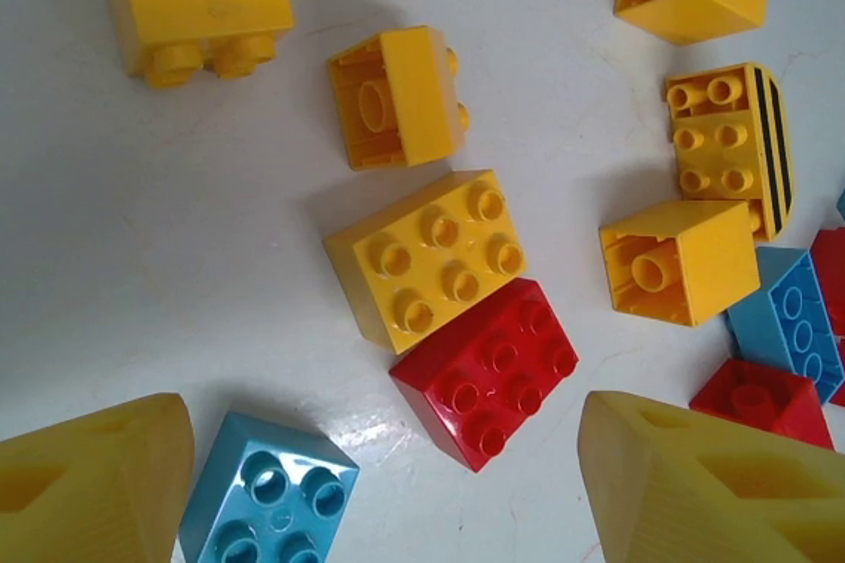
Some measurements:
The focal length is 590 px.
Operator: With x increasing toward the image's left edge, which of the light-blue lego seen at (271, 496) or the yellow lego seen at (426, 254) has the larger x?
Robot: The light-blue lego.
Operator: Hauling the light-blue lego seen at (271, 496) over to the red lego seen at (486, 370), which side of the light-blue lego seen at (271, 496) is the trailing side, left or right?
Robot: Left.
